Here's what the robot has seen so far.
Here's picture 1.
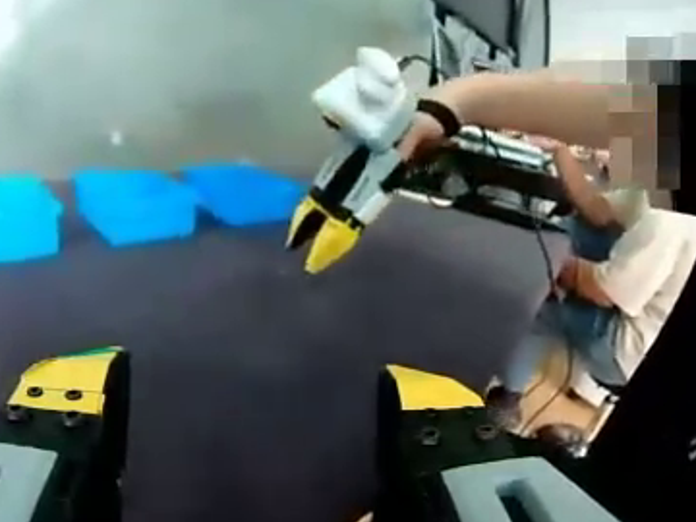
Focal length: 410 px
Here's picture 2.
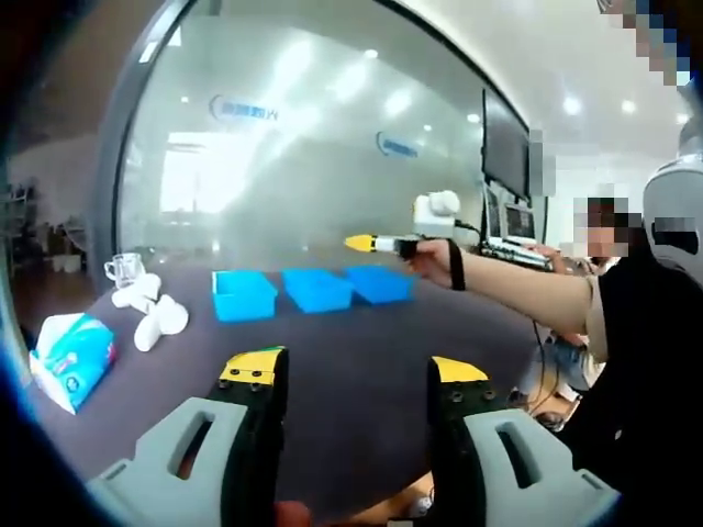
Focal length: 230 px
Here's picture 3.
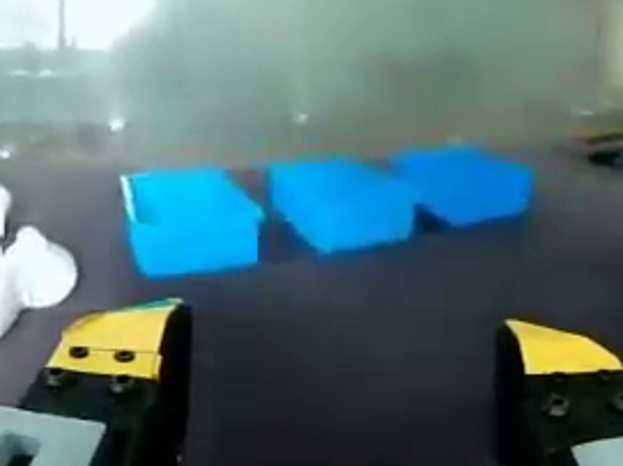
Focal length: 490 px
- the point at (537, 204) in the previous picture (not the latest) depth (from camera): 98.2 in
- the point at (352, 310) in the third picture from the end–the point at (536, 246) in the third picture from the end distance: 16.1 in
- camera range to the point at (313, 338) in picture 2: 13.7 in
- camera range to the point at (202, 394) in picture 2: 6.9 in
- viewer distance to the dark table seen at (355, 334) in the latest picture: 13.7 in
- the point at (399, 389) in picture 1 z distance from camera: 4.0 in
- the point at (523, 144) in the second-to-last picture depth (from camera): 36.2 in
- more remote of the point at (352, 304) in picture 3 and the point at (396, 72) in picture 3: The point at (396, 72) in picture 3
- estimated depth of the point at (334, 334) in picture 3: 13.7 in
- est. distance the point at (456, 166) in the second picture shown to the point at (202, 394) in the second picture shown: 55.8 in
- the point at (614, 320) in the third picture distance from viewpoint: 13.0 in
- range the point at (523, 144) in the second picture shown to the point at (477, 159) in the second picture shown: 16.6 in
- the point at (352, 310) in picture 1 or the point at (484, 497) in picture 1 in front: The point at (484, 497) in picture 1
